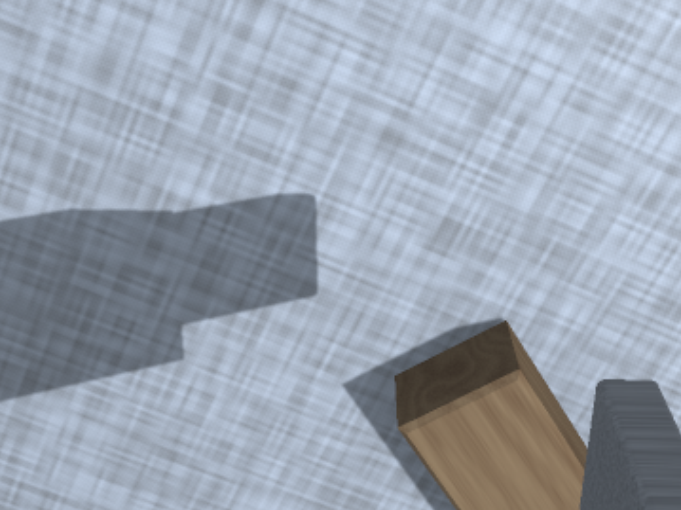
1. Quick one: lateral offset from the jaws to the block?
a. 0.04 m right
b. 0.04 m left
a
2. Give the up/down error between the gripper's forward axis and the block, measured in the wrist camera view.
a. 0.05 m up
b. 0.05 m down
b
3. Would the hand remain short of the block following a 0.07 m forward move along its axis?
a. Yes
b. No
b
